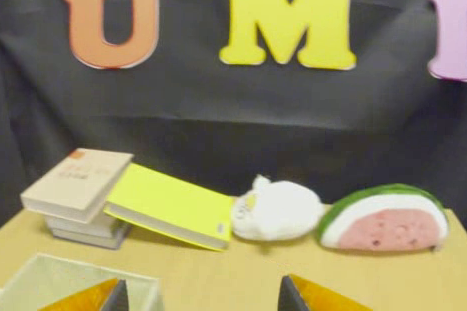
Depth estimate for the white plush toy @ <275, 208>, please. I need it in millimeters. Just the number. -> 605
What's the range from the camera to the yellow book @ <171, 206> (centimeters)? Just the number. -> 62.9
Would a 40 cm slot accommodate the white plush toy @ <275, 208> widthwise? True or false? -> True.
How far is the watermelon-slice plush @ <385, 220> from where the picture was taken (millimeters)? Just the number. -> 555
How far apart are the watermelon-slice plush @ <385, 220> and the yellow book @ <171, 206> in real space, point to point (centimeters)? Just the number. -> 43.1
